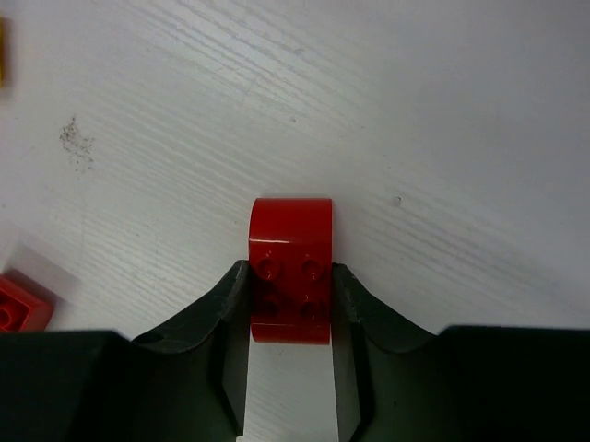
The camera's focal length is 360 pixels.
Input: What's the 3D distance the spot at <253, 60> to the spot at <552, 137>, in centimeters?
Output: 12.1cm
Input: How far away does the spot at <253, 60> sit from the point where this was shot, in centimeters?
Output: 14.4cm
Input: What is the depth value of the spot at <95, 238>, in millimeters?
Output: 163mm
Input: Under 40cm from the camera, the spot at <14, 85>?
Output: yes
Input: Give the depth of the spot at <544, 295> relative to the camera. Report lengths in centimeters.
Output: 15.0cm
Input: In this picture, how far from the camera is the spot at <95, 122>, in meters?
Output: 0.154m
